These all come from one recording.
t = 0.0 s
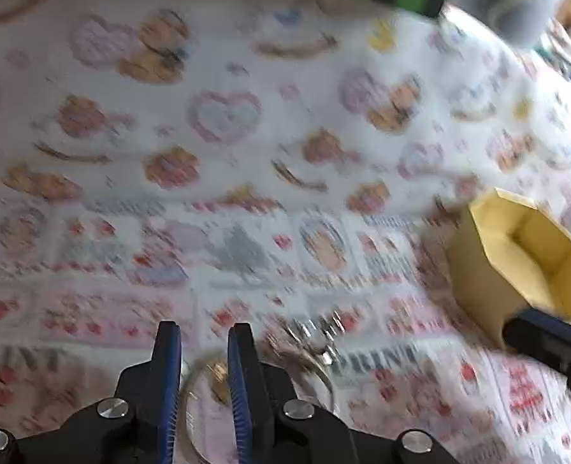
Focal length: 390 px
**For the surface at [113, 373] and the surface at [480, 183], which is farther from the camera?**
surface at [480, 183]

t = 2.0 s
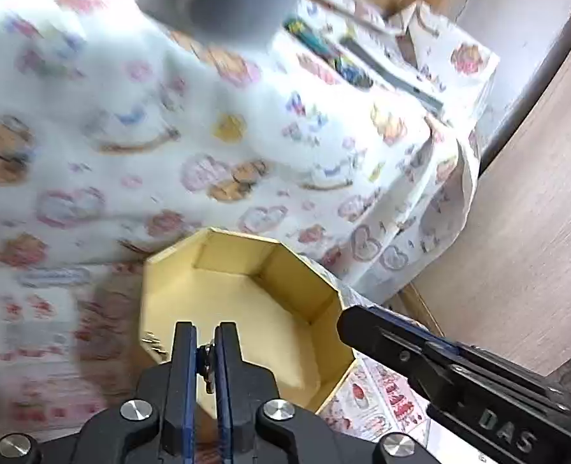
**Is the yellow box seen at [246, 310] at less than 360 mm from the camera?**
Yes.

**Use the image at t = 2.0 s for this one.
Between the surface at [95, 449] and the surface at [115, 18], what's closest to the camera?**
surface at [95, 449]

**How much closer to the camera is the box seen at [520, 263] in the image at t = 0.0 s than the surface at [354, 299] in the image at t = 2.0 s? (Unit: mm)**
69

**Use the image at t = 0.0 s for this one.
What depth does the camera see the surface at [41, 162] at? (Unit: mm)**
175

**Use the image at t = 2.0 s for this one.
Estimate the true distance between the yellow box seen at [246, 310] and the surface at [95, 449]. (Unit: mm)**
192

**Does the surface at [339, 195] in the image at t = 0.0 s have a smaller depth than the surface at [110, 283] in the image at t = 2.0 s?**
No.

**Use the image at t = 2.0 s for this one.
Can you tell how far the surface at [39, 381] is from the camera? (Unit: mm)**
153

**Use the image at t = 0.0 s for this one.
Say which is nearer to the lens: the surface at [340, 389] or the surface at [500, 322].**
surface at [340, 389]

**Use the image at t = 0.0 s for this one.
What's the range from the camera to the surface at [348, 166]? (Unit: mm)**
236

